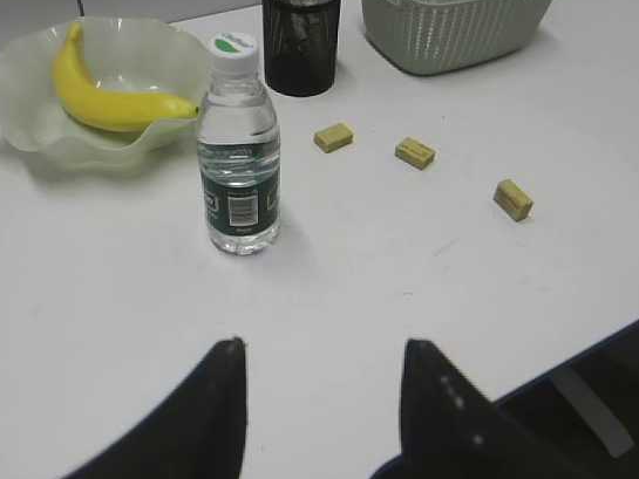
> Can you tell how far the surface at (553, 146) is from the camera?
56.1 cm
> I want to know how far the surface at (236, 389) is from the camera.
10.5 cm
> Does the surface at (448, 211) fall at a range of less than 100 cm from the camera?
yes
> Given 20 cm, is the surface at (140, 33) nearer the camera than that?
no
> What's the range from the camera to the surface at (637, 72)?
65.8 cm
